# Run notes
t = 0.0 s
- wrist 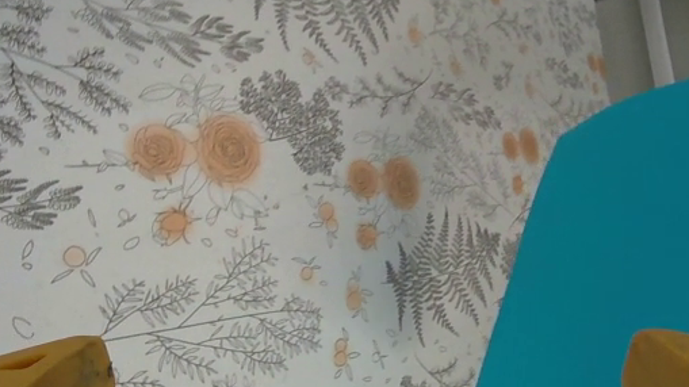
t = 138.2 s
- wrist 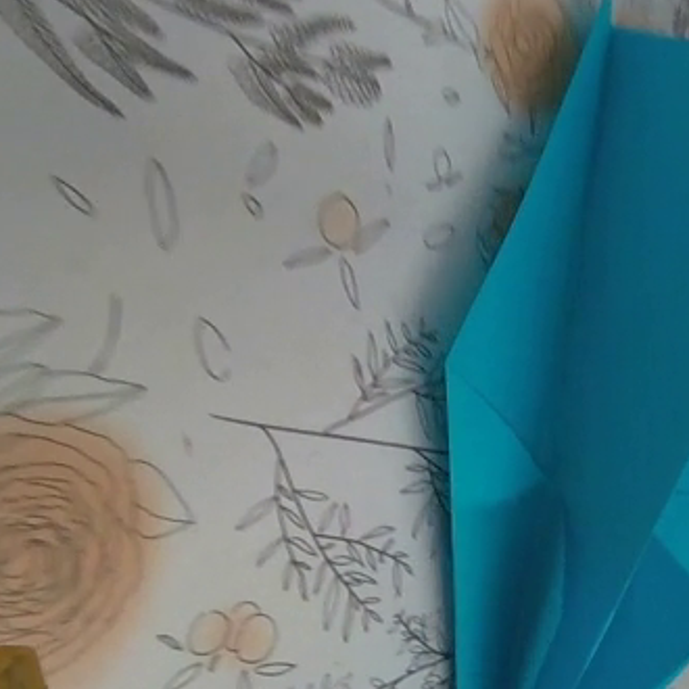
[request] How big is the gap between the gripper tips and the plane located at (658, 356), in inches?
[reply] 4.1 inches
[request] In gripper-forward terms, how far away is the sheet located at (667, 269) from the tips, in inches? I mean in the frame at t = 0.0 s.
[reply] 4.8 inches
